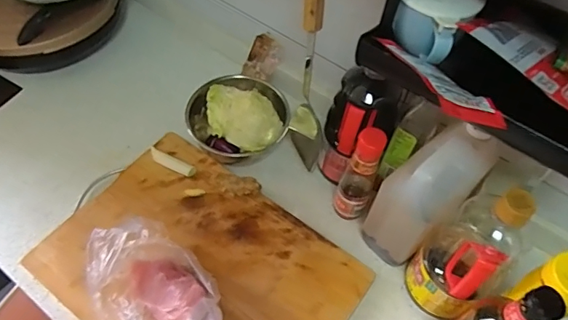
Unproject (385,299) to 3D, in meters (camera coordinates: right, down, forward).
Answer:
(0.145, 0.198, 0.656)

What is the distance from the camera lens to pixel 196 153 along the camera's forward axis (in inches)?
29.85

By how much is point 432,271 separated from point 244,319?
25.3 cm

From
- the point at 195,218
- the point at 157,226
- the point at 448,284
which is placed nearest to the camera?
the point at 448,284

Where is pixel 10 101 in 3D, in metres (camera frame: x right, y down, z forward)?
(-0.470, -0.101, 0.780)

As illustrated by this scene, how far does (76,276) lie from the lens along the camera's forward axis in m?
0.627

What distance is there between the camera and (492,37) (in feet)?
1.334

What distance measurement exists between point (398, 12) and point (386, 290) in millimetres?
396

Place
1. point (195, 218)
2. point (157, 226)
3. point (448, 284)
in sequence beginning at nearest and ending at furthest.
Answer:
point (448, 284), point (157, 226), point (195, 218)

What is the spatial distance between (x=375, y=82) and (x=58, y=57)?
1.865ft

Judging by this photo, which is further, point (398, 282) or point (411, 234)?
point (398, 282)

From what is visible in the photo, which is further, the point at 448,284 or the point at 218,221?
the point at 218,221

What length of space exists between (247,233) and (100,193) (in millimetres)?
238

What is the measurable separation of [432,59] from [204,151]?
0.423m

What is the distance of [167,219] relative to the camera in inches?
26.59

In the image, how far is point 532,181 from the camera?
0.579 m

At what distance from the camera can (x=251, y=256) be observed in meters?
0.662

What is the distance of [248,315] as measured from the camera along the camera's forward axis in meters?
0.610

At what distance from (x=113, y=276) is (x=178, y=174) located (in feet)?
0.628

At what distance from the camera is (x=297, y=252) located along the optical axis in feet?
2.196

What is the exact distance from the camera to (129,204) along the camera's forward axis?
2.256 ft

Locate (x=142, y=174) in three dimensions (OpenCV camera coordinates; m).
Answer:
(-0.225, 0.024, 0.726)

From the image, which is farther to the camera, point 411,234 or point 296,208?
point 296,208
